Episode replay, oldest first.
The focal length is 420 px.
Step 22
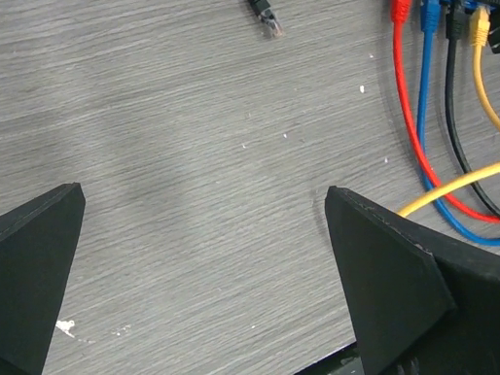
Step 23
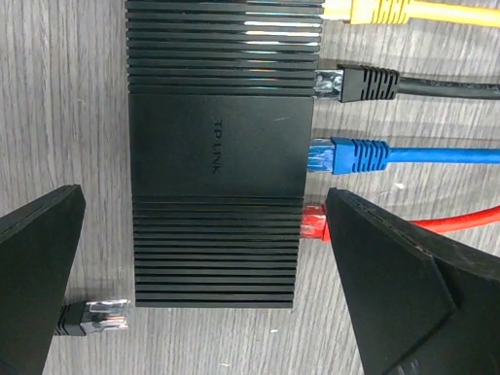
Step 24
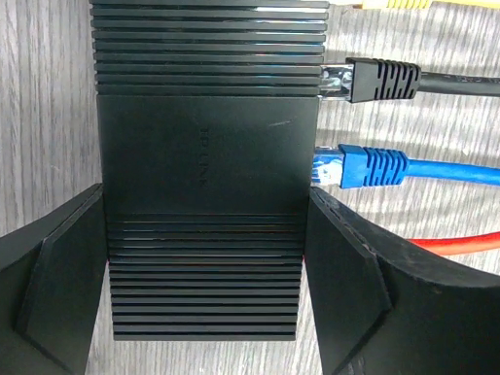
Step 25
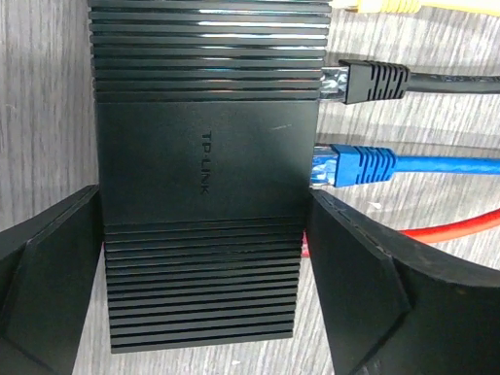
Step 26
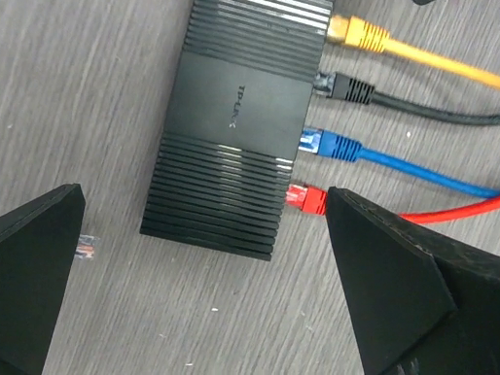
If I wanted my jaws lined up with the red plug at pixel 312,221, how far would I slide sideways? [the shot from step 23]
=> 4.5 centimeters to the right
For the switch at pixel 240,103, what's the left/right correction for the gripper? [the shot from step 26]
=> 1.7 centimeters to the right
